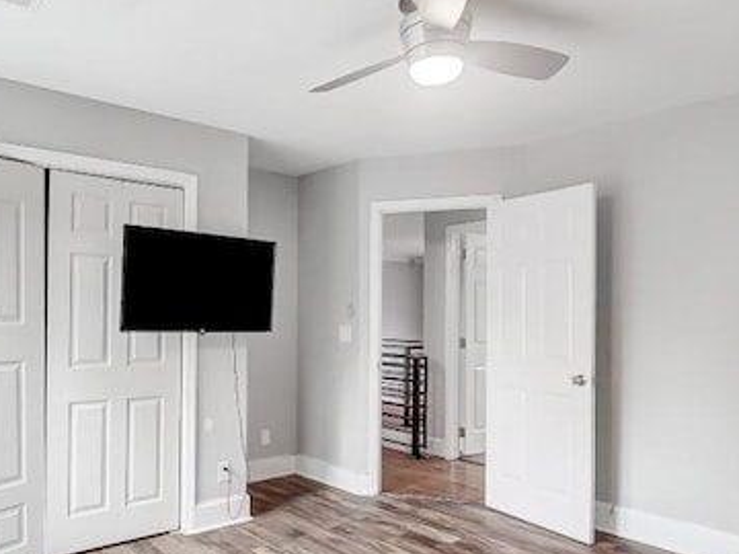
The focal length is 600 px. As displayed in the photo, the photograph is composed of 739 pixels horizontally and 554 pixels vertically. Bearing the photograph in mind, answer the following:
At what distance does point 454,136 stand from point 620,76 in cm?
117

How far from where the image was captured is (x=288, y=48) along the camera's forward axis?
2.73 meters

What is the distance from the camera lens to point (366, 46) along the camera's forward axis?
2717mm

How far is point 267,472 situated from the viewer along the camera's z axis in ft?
15.9

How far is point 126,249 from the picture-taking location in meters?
3.06

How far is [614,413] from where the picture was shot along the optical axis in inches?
155

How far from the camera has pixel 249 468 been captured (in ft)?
15.5

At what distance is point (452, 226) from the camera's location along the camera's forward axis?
583 cm

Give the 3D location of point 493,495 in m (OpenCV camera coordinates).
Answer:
(0.84, 1.54, 4.26)

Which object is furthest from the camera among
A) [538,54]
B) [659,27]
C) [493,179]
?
[493,179]

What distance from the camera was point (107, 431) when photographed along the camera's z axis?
10.6 ft

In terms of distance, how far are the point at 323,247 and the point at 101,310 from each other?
211 centimetres

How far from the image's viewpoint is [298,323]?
511 centimetres

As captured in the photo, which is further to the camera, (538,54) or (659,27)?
(659,27)

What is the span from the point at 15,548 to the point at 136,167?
7.12ft

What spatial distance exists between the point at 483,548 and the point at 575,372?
120cm

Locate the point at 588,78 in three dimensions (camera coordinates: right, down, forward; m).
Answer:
(1.07, -0.98, 3.24)

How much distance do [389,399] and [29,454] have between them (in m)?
5.89

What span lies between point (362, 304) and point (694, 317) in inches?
84.0

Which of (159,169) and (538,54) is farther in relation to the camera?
(159,169)

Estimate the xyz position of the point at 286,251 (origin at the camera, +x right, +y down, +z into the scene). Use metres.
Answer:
(-0.73, -0.21, 5.10)

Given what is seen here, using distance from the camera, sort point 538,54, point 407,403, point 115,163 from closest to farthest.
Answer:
1. point 538,54
2. point 115,163
3. point 407,403

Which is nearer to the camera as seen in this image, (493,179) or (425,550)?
(425,550)
